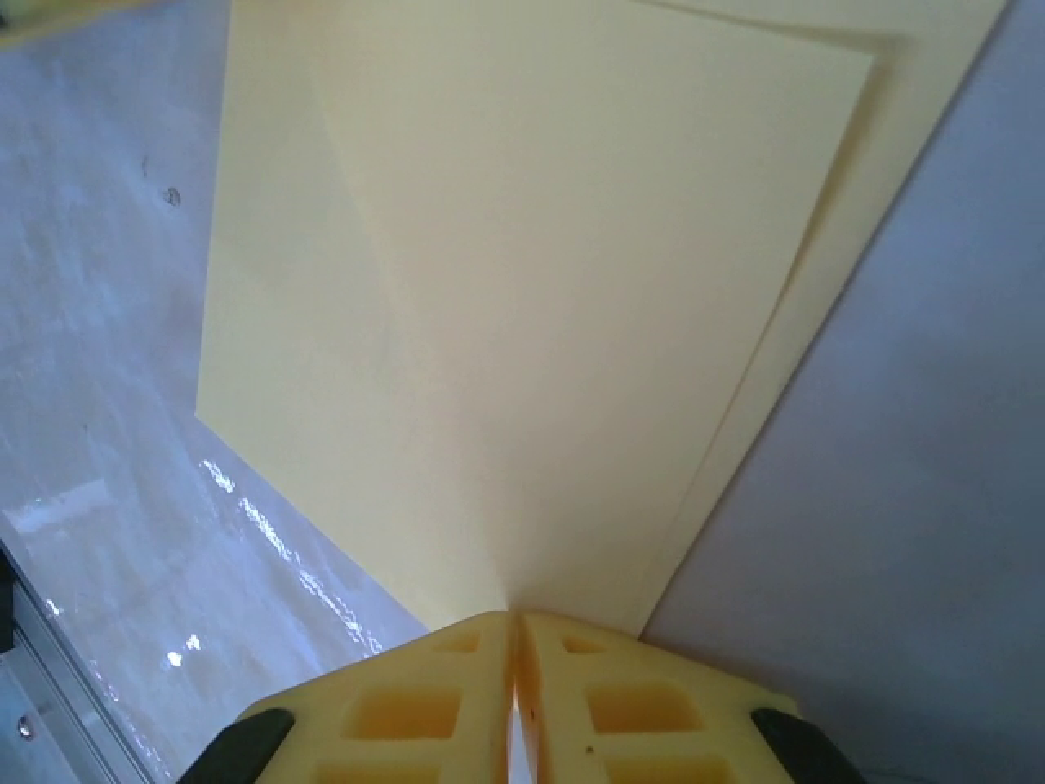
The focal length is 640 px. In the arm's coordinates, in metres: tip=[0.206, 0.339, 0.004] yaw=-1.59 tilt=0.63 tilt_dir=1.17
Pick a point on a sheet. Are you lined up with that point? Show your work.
Sheet: pixel (539, 278)
Going straight down, the gripper lands at: (527, 641)
Offset right in the picture ~ 0.005 m
Offset up in the picture ~ 0.052 m
Picture right, in the arm's axes = (cos(yaw), sin(yaw)) = (cos(-1.59), sin(-1.59)) = (-0.019, -1.000)
Picture up, in the arm's axes = (-sin(yaw), cos(yaw)) = (1.000, -0.019)
Move = offset right * picture right + offset up * picture up = 0.005 * (-0.019, -1.000) + 0.052 * (1.000, -0.019) = (0.052, -0.006) m
New position = tip + move = (0.206, 0.339) + (0.052, -0.006) = (0.258, 0.333) m
Distance to move = sqrt(0.052**2 + (-0.006)**2) = 0.052 m
Lined up (within 0.02 m)? 0.052 >= 0.02, so no
